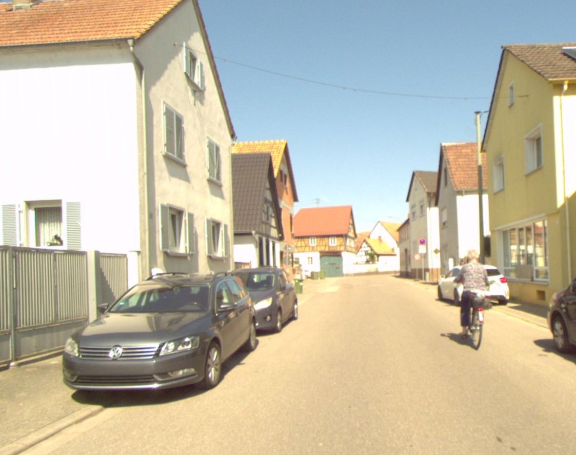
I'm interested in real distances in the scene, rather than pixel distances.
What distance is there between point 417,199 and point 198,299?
1569 inches

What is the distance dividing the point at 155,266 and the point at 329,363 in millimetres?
5874

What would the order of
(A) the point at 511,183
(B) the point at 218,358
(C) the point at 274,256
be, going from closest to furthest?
(B) the point at 218,358 → (A) the point at 511,183 → (C) the point at 274,256

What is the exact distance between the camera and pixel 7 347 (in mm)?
7623

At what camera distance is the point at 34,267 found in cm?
836

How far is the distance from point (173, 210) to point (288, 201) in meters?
22.5

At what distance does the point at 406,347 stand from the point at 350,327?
11.6 feet

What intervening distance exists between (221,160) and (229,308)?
1063 centimetres

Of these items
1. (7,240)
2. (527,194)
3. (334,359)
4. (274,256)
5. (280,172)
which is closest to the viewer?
(334,359)

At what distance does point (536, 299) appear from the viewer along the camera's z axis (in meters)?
14.5

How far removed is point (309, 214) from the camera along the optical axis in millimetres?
74702

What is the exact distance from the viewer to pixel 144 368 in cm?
534

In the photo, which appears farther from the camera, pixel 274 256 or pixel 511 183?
pixel 274 256

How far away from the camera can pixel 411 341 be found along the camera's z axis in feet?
31.1

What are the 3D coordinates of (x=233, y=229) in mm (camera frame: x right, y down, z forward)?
(-1893, 133, 18119)

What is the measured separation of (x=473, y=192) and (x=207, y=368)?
2482 centimetres

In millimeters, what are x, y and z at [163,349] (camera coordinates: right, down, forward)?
(-1387, 1433, 5564)

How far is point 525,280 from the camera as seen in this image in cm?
1609

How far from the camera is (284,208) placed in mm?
33416

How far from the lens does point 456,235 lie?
28.0 metres

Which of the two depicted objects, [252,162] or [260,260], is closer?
[260,260]

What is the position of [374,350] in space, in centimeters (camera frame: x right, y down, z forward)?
(172, 237, 867)

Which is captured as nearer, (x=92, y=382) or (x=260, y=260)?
(x=92, y=382)
